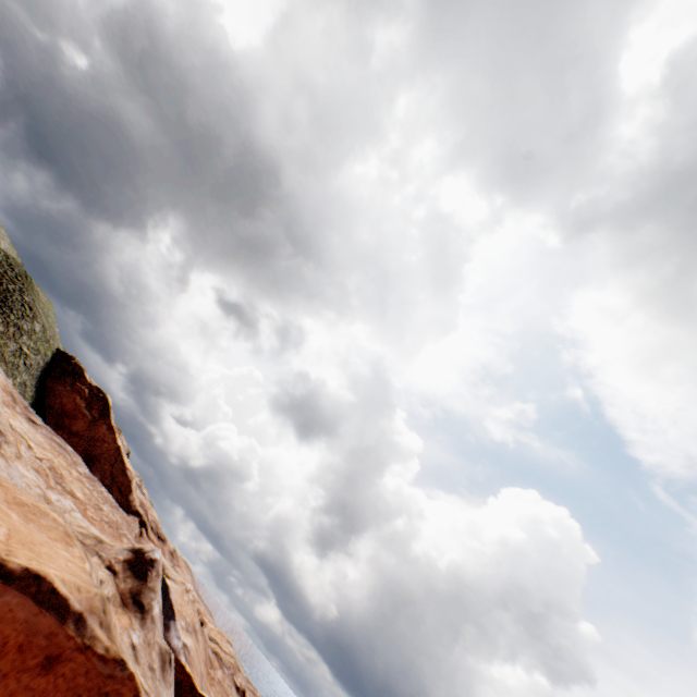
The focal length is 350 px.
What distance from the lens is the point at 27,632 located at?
7945 mm

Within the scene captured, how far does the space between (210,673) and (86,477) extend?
21888 millimetres

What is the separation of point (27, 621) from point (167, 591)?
2782 centimetres

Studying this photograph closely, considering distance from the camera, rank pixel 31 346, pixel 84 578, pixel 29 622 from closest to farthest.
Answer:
1. pixel 29 622
2. pixel 84 578
3. pixel 31 346

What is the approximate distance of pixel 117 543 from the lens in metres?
27.9

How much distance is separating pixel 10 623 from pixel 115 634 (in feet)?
10.4

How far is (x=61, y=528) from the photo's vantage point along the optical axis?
12.8m

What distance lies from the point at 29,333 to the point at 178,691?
42132mm

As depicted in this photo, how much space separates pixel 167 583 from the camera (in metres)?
30.5

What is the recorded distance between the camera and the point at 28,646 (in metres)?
7.95

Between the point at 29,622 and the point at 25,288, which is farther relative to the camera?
the point at 25,288

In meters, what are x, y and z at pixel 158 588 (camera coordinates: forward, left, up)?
(23.56, 12.85, -16.24)

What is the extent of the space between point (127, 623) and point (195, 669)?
43.9 ft

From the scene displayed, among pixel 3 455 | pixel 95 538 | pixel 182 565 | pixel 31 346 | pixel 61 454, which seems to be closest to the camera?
pixel 3 455

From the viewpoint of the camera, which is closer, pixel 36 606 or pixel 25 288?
pixel 36 606

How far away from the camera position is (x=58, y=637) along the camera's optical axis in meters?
8.38

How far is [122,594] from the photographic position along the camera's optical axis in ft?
69.4

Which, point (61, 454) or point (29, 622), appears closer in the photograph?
point (29, 622)

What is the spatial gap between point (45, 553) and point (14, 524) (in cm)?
124

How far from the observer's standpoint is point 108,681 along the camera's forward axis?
919cm

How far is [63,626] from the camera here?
28.1ft

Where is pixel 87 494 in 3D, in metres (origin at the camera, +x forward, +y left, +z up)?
(30.09, 22.52, -12.65)

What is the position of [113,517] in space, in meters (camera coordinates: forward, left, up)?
(30.83, 20.76, -14.98)
